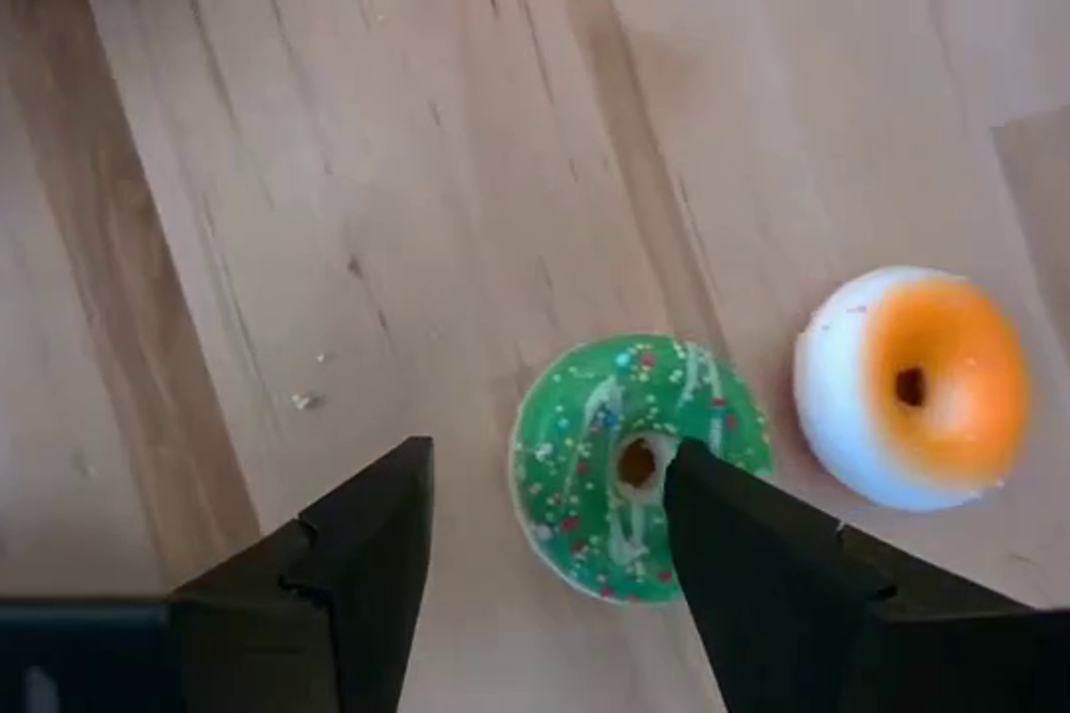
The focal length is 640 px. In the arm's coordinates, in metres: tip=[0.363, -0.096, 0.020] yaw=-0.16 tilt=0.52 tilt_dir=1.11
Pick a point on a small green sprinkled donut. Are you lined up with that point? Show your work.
Small green sprinkled donut: pixel (627, 466)
Spot straight below the gripper: (561, 473)
Offset right in the picture: about 0.009 m
Offset up in the picture: about 0.001 m
Picture right, in the arm's axes = (cos(yaw), sin(yaw)) = (cos(-0.16), sin(-0.16)) = (0.987, -0.159)
Picture up, in the arm's axes = (-sin(yaw), cos(yaw)) = (0.159, 0.987)
Move = offset right * picture right + offset up * picture up = 0.009 * (0.987, -0.159) + 0.001 * (0.159, 0.987) = (0.009, 0.000) m
Target = tip + move = (0.363, -0.096) + (0.009, 0.000) = (0.372, -0.096) m
Length of the move = sqrt(0.009^2 + 0.000^2) = 0.009 m
Lined up (within 0.02 m)? 0.009 < 0.02, so yes
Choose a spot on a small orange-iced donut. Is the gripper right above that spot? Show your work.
Small orange-iced donut: pixel (912, 387)
Spot straight below the gripper: (561, 473)
Offset right in the picture: about 0.063 m
Offset up in the picture: about 0.015 m
Picture right, in the arm's axes = (cos(yaw), sin(yaw)) = (cos(-0.16), sin(-0.16)) = (0.987, -0.159)
Picture up, in the arm's axes = (-sin(yaw), cos(yaw)) = (0.159, 0.987)
Move = offset right * picture right + offset up * picture up = 0.063 * (0.987, -0.159) + 0.015 * (0.159, 0.987) = (0.065, 0.005) m
Target = tip + move = (0.363, -0.096) + (0.065, 0.005) = (0.428, -0.091) m
Length of the move = sqrt(0.065^2 + 0.005^2) = 0.065 m
Lined up (within 0.02 m)? 0.065 >= 0.02, so no
